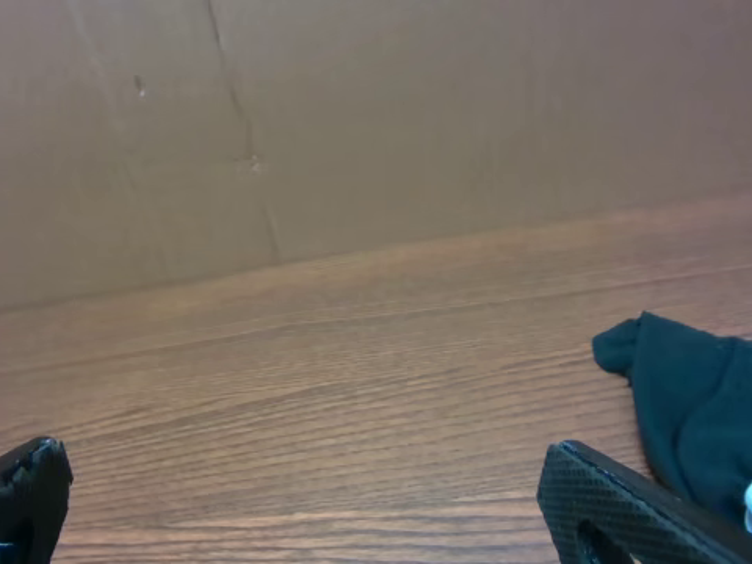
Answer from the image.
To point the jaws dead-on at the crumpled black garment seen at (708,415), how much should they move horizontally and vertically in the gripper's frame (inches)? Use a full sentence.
The sideways and vertical offset from the gripper's axis to the crumpled black garment seen at (708,415) is 8.3 inches to the right and 4.1 inches down.

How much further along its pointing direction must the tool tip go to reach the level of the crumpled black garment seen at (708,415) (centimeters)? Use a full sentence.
Along where the gripper points, the separation between its tips and the crumpled black garment seen at (708,415) is 14.0 centimeters.

